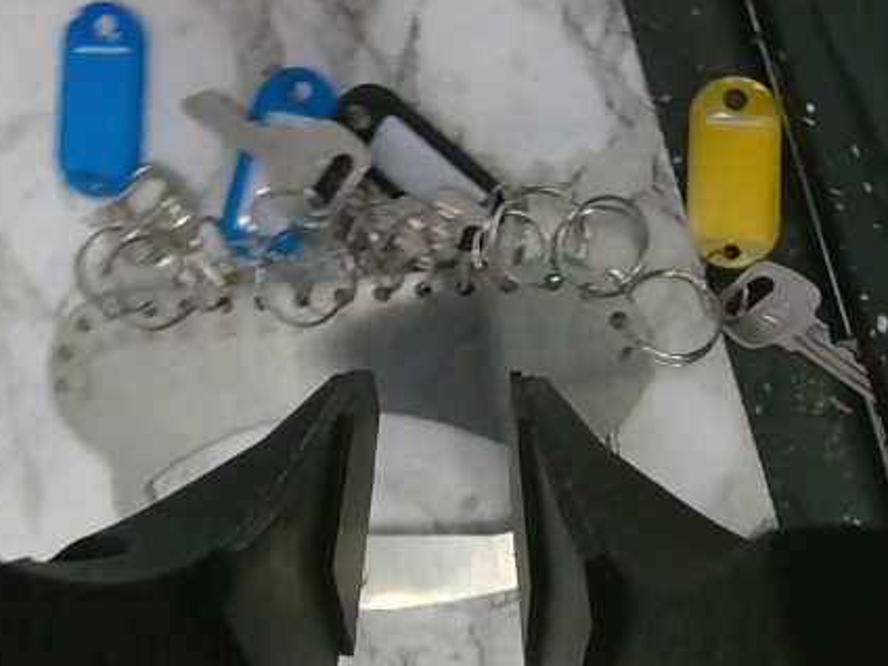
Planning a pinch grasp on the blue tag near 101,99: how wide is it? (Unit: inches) 0.9
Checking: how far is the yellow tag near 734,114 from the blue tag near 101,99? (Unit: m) 0.155
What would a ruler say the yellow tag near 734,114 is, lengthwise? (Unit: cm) 4.5
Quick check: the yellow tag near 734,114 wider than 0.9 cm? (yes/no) yes
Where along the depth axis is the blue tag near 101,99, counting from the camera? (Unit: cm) 20.4
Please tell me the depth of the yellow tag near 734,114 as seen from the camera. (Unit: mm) 196
